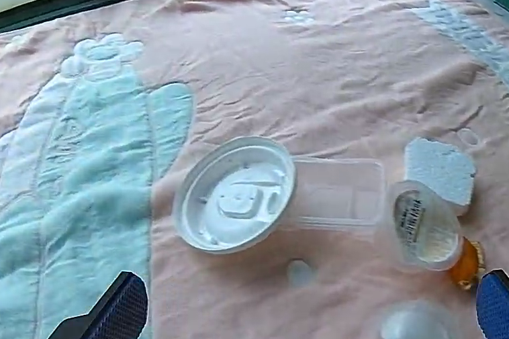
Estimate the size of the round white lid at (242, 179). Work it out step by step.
Physical size ≈ 9.4 cm
Edges: (204, 250), (265, 138)
Size in the image = √((265 − 204)² + (250 − 138)²) = 128 px
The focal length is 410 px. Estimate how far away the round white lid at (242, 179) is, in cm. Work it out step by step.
Distance from the camera = focal length × physical size ÷ size in the image = 410 × 9.4 ÷ 128 = 30.1 cm
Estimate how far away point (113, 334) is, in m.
0.09
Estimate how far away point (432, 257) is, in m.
0.27
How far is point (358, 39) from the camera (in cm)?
50.6
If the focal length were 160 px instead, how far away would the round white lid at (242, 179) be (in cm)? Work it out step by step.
Distance from the camera = focal length × physical size ÷ size in the image = 160 × 9.4 ÷ 128 = 11.8 cm
